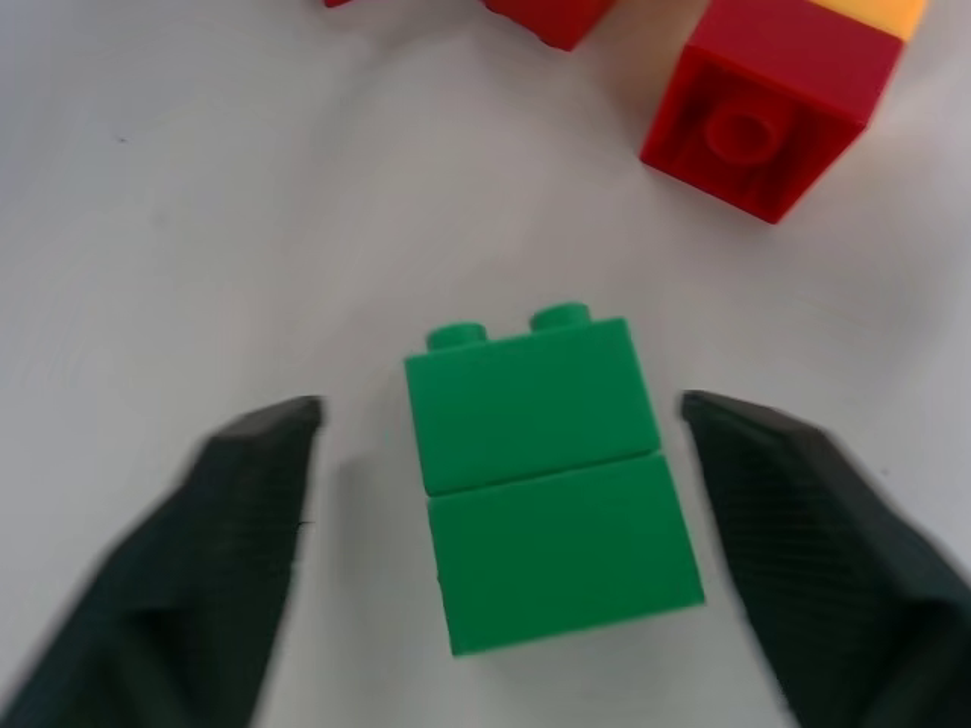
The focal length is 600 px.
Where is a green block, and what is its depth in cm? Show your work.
Pixel: (548, 401)
Edges: (413, 416), (640, 372)
Size in pixels = sqrt((640 - 413)^2 + (416 - 372)^2) = 231 px
Real size: about 3.4 cm
Distance = focal length * real size / size in pixels = 600 * 3.4 / 231 = 8.8 cm
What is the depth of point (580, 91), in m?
0.131
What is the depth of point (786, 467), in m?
0.072
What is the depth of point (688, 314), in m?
0.116
